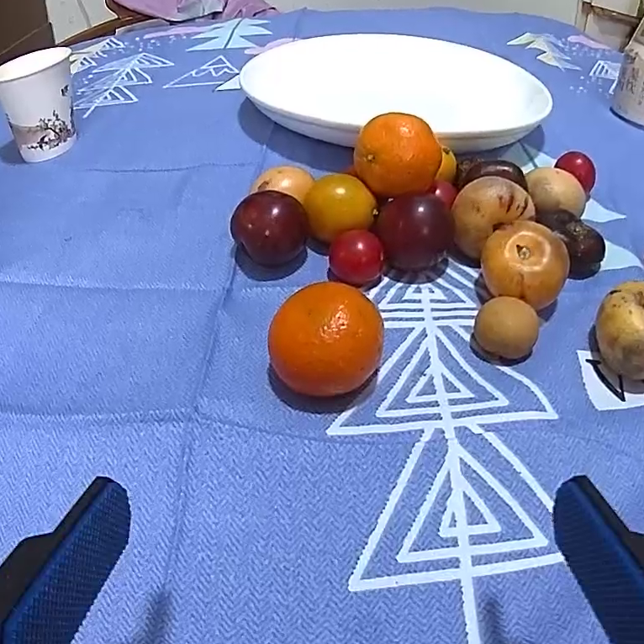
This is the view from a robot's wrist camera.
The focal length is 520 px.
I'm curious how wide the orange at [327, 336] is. Approximately 4.4 cm.
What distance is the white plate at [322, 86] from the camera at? Depth: 42.7 cm.
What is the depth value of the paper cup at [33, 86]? Approximately 31.3 cm.
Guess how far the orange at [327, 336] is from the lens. Looks like 19.0 cm.
